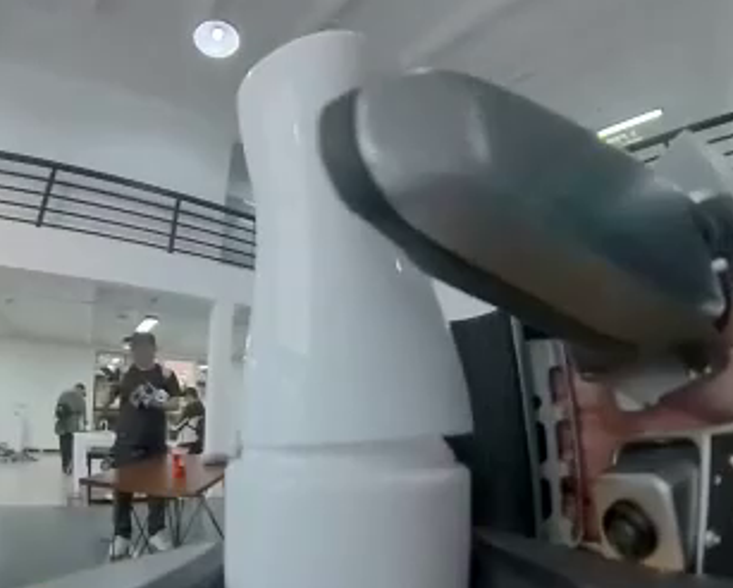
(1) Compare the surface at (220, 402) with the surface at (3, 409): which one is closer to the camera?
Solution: surface at (220, 402)
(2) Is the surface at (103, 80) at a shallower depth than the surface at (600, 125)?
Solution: Yes
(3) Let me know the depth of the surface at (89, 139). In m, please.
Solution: 4.55
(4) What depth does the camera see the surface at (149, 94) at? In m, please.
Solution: 5.19
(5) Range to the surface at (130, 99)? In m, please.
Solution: 5.00
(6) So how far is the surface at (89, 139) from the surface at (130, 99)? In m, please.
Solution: 1.00
